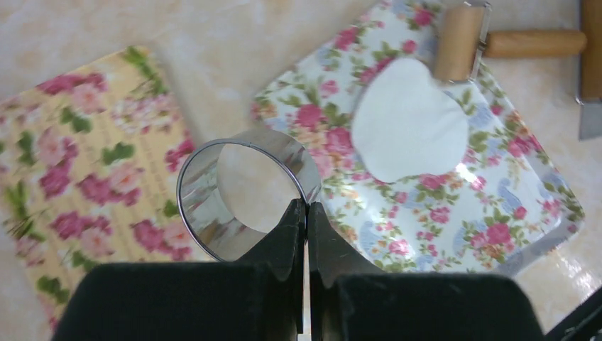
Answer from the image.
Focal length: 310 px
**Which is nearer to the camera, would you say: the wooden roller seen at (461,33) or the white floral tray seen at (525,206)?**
Should be the wooden roller.

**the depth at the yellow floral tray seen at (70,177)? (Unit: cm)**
Depth: 31.7 centimeters.

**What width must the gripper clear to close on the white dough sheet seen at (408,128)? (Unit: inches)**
4.2 inches wide.

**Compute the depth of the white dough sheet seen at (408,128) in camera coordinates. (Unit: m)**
0.304 meters from the camera.

